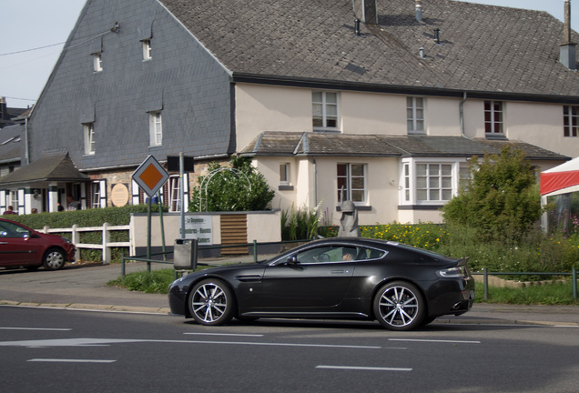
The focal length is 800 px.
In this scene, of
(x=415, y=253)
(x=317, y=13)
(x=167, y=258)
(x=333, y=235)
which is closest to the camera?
(x=415, y=253)

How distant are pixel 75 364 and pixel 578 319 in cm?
870

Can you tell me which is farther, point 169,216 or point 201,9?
point 201,9

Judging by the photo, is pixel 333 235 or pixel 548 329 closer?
pixel 548 329

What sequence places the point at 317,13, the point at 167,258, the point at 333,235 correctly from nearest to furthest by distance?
the point at 167,258, the point at 333,235, the point at 317,13

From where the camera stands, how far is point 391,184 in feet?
101

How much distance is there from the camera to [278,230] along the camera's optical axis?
25.5 meters

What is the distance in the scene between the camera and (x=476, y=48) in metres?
36.6

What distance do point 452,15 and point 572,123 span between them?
25.3 feet

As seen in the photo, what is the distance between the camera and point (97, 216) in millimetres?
24578

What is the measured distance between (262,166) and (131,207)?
5967 mm

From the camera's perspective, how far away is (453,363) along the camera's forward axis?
8.41m

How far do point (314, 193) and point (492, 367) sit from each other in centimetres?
2046

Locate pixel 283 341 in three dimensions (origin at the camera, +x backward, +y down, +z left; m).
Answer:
(-10.24, 1.86, 0.08)

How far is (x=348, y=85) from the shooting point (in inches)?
1208

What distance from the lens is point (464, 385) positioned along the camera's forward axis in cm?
720

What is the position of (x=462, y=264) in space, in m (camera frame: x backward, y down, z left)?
(-11.56, 0.98, -2.51)

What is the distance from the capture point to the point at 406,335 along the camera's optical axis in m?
10.9

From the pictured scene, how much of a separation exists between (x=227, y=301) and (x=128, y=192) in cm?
2202

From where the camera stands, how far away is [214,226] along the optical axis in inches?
966

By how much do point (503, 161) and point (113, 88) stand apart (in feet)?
66.6

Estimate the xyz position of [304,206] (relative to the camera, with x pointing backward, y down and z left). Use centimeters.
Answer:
(-2862, 34, -54)

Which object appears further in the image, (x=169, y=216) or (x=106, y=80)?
(x=106, y=80)
